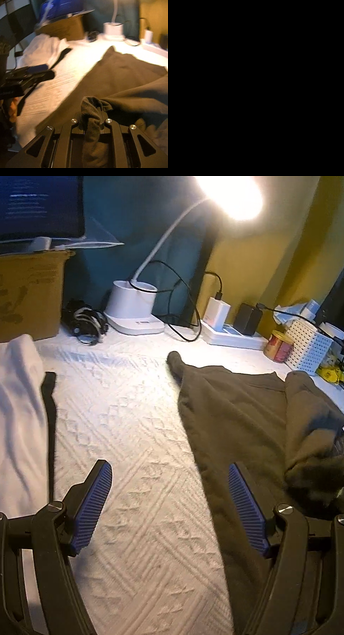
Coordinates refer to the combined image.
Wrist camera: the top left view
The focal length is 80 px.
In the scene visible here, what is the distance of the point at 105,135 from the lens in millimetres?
61

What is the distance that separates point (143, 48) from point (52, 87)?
362 mm

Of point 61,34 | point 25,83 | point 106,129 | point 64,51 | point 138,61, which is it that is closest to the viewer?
point 106,129

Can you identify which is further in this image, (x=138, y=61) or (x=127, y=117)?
(x=138, y=61)

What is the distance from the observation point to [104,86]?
15.7 cm

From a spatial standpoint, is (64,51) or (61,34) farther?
(61,34)

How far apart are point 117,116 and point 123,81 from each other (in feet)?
0.27

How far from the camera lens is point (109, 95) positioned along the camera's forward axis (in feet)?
0.47

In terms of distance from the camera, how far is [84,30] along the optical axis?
347mm

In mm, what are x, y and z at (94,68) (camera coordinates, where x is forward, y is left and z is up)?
(203, -26, 42)

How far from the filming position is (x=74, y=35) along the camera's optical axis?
1.077 ft

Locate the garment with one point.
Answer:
(123, 72)

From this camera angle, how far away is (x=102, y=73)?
0.17 metres

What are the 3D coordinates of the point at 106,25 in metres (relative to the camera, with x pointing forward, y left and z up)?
(0.288, -0.097, 0.277)

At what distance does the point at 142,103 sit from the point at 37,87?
0.830 feet

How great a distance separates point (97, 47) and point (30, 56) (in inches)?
10.75

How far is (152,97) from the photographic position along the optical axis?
0.278 ft

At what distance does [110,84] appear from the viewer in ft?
0.51
